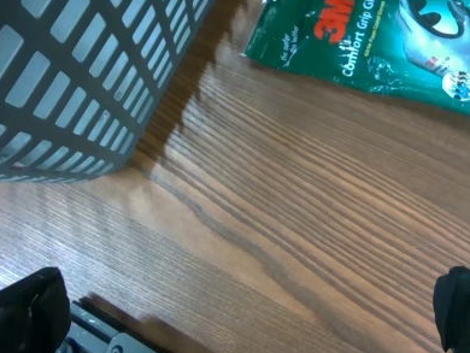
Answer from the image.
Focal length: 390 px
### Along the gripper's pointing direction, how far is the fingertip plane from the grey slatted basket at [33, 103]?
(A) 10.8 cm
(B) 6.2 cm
A

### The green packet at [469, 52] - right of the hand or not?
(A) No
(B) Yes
B

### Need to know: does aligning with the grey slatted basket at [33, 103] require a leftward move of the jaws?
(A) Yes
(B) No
A

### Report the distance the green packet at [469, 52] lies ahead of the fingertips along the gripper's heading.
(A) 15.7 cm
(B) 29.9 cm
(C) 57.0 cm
B

